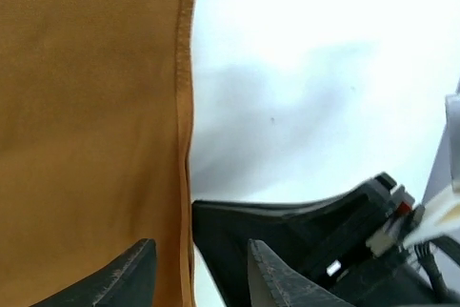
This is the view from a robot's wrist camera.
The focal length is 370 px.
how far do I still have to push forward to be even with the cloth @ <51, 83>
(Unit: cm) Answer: 7.3 centimeters
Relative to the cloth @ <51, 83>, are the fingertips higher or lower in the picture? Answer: lower
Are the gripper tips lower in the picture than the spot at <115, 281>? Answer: no
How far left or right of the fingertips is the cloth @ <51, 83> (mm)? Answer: left: 71 millimeters
